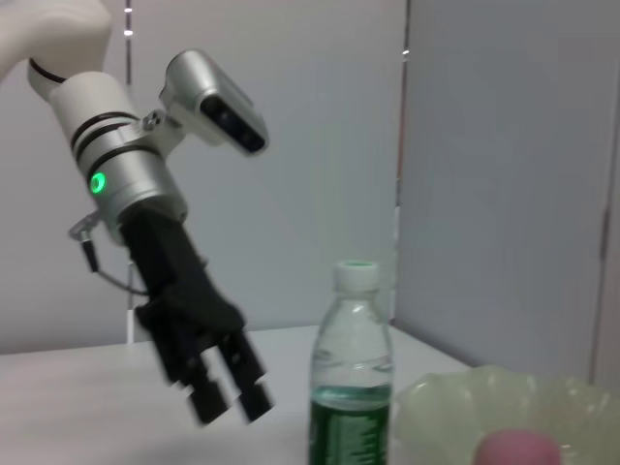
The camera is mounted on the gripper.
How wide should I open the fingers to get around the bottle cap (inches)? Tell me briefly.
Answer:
Measured across, the bottle cap comes to 1.2 inches.
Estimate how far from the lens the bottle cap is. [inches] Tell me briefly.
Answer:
Looking through the camera, the bottle cap is about 15.8 inches away.
